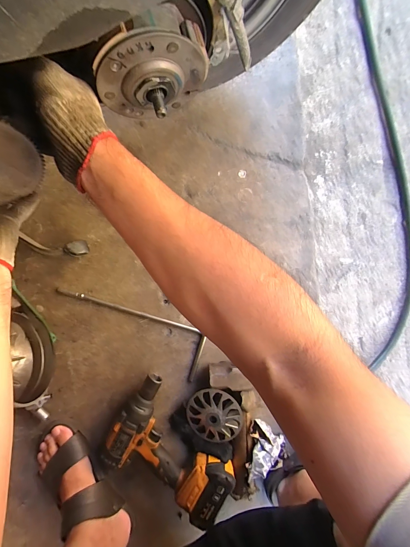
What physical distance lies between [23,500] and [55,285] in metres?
0.446

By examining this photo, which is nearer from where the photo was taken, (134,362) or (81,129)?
(81,129)

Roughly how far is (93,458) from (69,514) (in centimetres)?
8.0

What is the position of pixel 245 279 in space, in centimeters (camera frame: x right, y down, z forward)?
(3.0, 0.5, 18.5)

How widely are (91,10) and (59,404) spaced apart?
0.597 meters

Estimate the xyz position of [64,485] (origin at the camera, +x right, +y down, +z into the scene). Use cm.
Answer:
(-24.9, 37.5, 45.4)

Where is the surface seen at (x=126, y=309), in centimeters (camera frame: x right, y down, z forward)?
(-15.6, 7.1, 50.9)

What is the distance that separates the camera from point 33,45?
0.143 meters

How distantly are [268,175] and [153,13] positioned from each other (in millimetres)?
362

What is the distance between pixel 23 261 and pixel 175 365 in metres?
0.377

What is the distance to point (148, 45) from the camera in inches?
8.49

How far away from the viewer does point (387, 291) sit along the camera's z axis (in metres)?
0.581

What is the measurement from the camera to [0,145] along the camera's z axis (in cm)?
27.2

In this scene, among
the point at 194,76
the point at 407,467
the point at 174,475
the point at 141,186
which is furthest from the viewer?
the point at 174,475

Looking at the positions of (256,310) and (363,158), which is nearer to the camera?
(256,310)

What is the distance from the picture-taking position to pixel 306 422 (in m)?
0.158

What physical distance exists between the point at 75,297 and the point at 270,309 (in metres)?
0.449

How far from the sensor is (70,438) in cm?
48.6

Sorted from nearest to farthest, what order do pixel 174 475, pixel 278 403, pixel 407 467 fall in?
pixel 407 467 → pixel 278 403 → pixel 174 475

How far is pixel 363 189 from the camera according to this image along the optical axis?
56.5cm

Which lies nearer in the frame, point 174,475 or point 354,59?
point 174,475

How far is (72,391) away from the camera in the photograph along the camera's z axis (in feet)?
1.680

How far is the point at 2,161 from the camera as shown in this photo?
0.944ft
